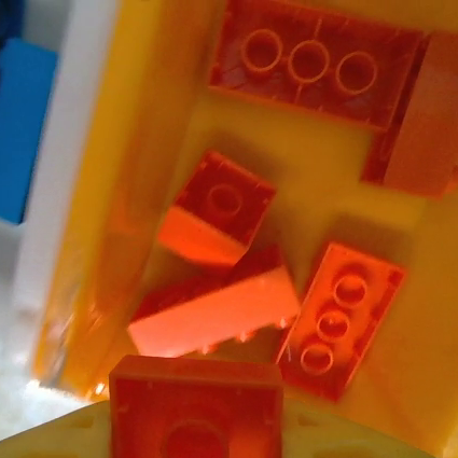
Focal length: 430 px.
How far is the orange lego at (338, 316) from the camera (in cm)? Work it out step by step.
True size: about 6.2 cm
Opposite edges: (303, 387), (369, 255)
Apparent size = sqrt((369 - 303)^2 + (387 - 255)^2) = 148 px
Distance from the camera = focal length * true size / apparent size = 430 * 6.2 / 148 = 18.0 cm
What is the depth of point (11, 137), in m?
0.152
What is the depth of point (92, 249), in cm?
11.1
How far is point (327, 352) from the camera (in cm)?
17.7
